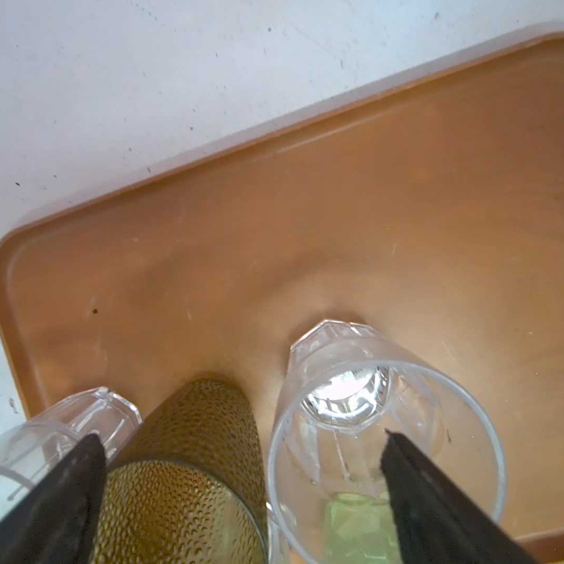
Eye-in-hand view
Does the tray at (445,221) lie on the left-hand or right-hand side of the gripper? Reply in plain English.
=> Looks like right.
If I want the jaws centered on the tray at (445,221) vertically in the wrist view, how far up or down do I go? Reply in plain English.
=> Approximately 1.4 cm up.
how far do the fingers have to go forward to get to the tray at (445,221)
Reply in plain English.
=> Around 12.7 cm forward.
